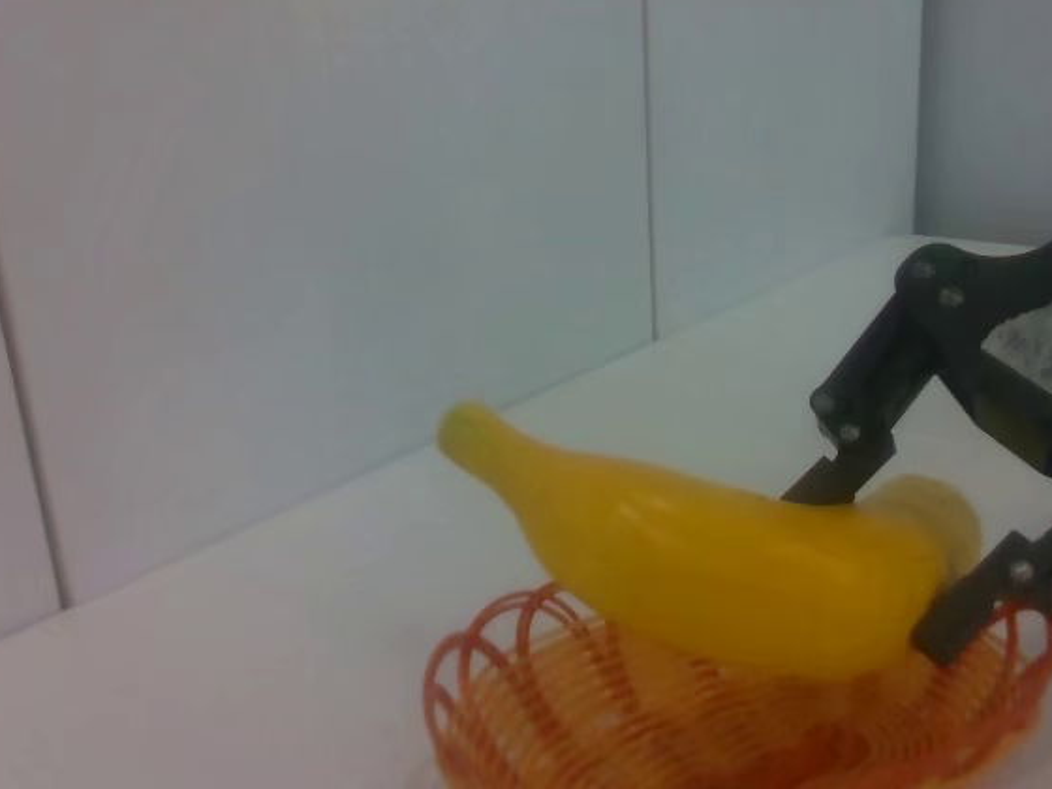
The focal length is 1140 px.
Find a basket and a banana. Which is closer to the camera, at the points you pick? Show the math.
Basket: at (575, 703), depth ≈ 33.7 cm
Banana: at (729, 573), depth ≈ 27.2 cm
Comparison: 27.2 < 33.7
Answer: banana
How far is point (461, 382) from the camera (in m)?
0.587
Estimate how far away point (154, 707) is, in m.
0.383
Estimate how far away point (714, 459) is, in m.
0.541
